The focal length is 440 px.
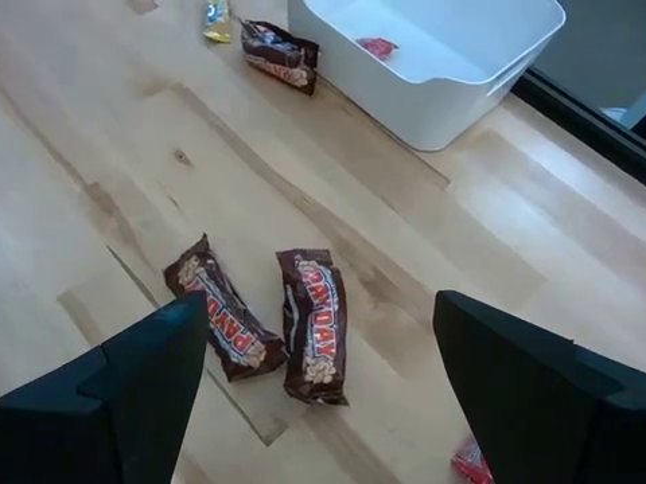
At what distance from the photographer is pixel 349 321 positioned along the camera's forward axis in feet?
0.93

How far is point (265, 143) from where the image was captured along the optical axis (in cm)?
34.5

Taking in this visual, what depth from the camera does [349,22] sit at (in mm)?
425

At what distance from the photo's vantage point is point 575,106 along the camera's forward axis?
39.1 centimetres

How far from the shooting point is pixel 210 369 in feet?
0.84

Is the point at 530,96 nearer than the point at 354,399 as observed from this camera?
No

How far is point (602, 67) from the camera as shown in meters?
1.84

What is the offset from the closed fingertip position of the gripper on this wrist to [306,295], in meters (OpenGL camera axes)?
(-0.013, -0.013, -0.152)

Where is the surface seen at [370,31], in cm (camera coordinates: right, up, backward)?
(4.5, 20.2, -42.2)

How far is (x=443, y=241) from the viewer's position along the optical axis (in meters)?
0.32

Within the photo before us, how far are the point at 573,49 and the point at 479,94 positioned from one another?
1.96 m

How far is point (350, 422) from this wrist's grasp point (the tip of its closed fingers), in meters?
0.17

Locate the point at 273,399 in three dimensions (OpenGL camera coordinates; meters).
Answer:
(-0.029, -0.093, -0.254)

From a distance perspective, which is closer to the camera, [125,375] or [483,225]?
[125,375]

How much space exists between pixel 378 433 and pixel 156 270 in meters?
0.17

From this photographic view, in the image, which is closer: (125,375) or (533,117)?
(125,375)

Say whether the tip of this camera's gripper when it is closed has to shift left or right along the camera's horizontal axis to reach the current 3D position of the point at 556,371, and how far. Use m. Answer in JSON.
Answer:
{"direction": "right", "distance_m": 0.034}

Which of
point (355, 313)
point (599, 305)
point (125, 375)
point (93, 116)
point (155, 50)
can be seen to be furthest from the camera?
point (155, 50)

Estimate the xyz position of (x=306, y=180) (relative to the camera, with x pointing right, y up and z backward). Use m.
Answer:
(-0.013, 0.046, -0.332)

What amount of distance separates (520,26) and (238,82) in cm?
23.6

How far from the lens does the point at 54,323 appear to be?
256 mm

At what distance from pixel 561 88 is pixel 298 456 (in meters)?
0.37

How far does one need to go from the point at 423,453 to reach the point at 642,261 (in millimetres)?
225

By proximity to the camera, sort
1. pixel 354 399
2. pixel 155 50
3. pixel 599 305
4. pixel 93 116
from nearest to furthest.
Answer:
pixel 354 399 → pixel 599 305 → pixel 93 116 → pixel 155 50

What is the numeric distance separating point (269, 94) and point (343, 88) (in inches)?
2.48

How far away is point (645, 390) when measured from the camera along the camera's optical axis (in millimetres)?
65

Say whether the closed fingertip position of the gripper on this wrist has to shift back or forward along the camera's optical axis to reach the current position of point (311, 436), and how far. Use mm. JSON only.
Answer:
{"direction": "forward", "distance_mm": 138}
